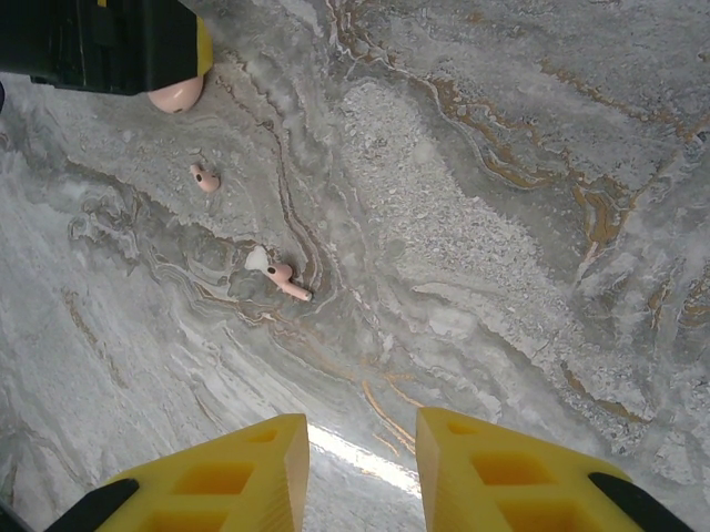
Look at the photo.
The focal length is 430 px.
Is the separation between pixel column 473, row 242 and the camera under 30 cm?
Yes
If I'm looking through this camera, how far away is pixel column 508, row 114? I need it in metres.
Maybe 0.216 m.
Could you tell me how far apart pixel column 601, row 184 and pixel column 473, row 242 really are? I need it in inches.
Best guess: 2.5 in.
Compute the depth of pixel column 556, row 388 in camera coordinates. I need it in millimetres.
Roughly 199 mm from the viewpoint.
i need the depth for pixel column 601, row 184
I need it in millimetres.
Somewhere near 195 mm.
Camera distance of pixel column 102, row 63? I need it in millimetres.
About 241 mm from the camera.
